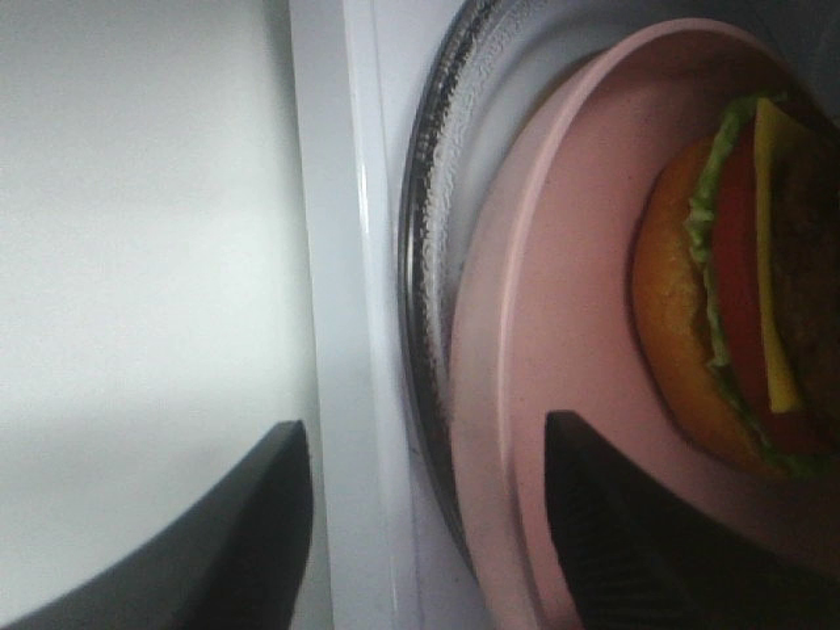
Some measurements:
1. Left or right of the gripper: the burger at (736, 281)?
right
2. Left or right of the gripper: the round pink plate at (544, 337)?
right
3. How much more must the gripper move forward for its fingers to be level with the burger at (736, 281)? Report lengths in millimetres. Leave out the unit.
50
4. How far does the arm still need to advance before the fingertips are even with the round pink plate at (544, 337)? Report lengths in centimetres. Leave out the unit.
5.4
